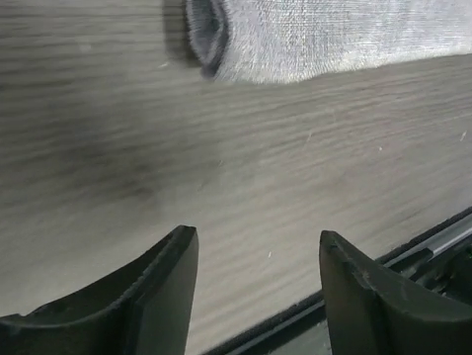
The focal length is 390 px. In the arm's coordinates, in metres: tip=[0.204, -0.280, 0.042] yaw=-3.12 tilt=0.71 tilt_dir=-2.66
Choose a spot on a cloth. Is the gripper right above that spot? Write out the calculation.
Cloth: at (282, 15)
Where the gripper would land: (211, 199)
Error right in the image ≈ 0.029 m
Error up in the image ≈ 0.073 m
Image right, in the arm's axes = (cos(yaw), sin(yaw)) = (cos(-3.12), sin(-3.12)) = (-1.000, -0.022)
Image up, in the arm's axes = (-sin(yaw), cos(yaw)) = (0.022, -1.000)
Move = error right × image right + error up × image up = 0.029 × (-1.000, -0.022) + 0.073 × (0.022, -1.000) = (-0.027, -0.074) m
New position = tip + move = (0.204, -0.280) + (-0.027, -0.074) = (0.177, -0.354) m
Length of the move = √((-0.027)² + (-0.074)²) = 0.079 m
Lined up (within 0.02 m)? 0.079 ≥ 0.02, so no
